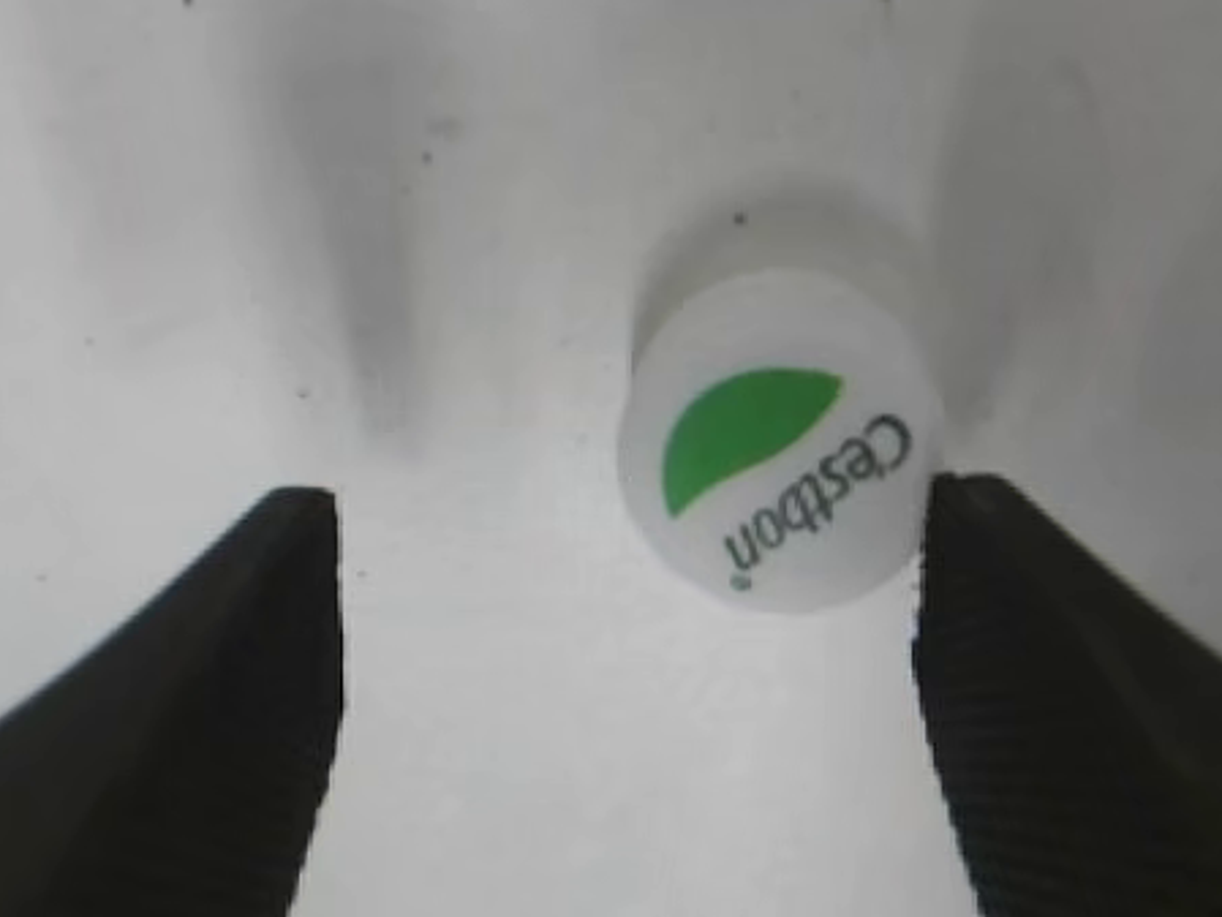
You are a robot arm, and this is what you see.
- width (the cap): 0.028 m
